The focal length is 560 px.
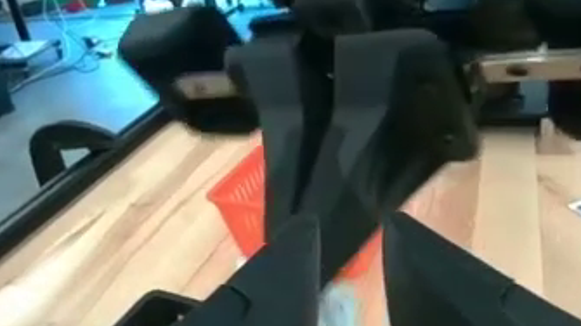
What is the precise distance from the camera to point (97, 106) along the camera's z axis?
3.404 metres

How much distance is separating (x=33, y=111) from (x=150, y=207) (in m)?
3.382

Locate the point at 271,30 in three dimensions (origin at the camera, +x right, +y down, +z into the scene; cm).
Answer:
(-0.6, -4.3, 18.1)

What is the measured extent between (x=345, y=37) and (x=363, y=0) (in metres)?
0.015

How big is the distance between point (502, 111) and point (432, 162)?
405 millimetres

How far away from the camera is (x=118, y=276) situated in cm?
42.6

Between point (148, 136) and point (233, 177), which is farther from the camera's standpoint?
point (148, 136)

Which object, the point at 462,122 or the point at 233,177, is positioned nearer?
the point at 462,122

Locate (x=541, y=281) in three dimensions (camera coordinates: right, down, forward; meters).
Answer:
(0.159, 0.075, 0.353)

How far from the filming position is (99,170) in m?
0.584

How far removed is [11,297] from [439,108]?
0.376 m

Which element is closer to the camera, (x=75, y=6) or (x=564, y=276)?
(x=564, y=276)

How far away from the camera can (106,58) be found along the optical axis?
4.302 m

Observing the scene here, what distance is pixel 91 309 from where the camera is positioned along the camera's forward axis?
39.5 cm

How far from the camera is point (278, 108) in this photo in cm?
16.4

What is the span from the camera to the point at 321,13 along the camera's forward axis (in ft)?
0.556

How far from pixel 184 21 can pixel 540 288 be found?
0.277m

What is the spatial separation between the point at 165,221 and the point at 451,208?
0.238 meters

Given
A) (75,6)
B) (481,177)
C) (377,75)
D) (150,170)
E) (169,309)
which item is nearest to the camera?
(377,75)

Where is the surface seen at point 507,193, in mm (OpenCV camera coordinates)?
(174, 24, 448)

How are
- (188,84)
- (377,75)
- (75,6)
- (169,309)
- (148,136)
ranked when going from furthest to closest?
(75,6), (148,136), (169,309), (188,84), (377,75)

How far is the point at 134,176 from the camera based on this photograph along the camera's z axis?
0.578m

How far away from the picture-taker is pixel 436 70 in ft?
0.508
